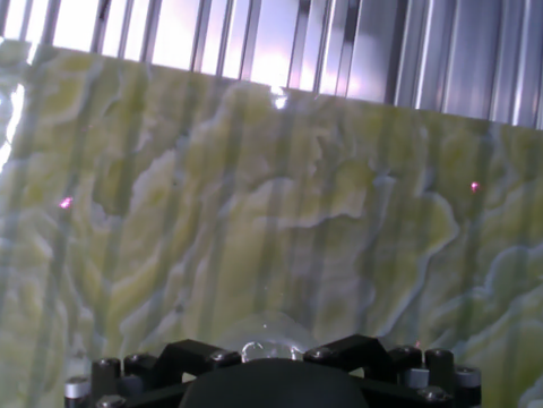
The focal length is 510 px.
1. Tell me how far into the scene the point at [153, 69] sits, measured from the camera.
0.409 m
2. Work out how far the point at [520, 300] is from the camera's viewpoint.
0.400 m
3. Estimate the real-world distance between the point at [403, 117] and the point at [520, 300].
0.171 m
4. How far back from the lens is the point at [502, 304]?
0.400 m
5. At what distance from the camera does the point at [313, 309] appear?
0.398 m
